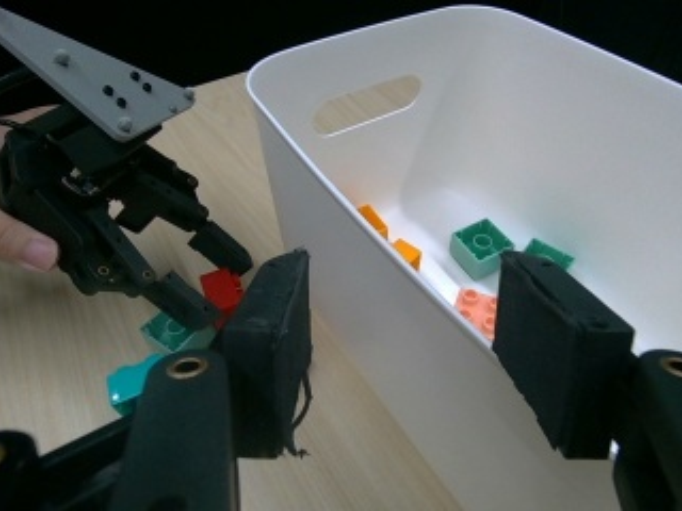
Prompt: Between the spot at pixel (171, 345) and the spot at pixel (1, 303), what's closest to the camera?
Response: spot at pixel (171, 345)

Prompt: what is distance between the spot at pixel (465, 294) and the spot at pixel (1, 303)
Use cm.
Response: 32

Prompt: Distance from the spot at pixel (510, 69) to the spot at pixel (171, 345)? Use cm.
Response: 28

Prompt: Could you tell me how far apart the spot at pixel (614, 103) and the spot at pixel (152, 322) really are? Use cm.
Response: 30

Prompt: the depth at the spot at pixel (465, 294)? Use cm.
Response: 28

